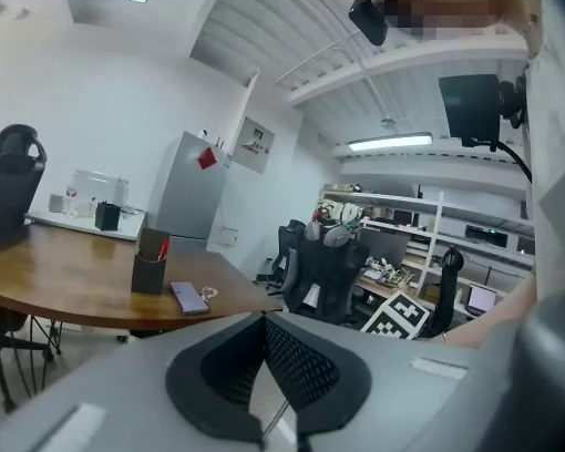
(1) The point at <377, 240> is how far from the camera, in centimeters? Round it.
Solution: roughly 205 cm
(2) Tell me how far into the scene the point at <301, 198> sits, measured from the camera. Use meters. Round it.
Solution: roughly 2.96 m
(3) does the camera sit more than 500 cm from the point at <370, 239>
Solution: no
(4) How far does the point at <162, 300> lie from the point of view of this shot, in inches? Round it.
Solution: roughly 13 in
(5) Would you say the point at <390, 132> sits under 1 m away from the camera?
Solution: no
